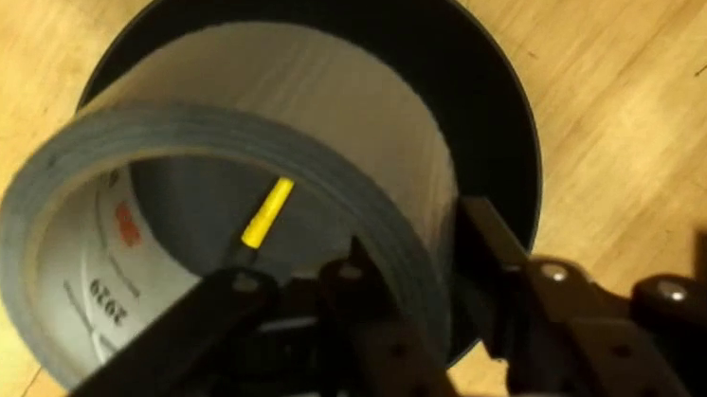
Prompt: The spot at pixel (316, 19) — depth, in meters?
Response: 0.27 m.

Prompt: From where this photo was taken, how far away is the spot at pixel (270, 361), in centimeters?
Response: 12 cm.

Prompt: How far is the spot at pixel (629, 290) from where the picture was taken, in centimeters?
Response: 34 cm.

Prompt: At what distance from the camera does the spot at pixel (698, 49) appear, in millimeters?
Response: 314 mm.

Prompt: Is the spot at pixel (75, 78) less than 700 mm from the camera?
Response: Yes.

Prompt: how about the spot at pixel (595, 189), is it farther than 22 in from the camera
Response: No.

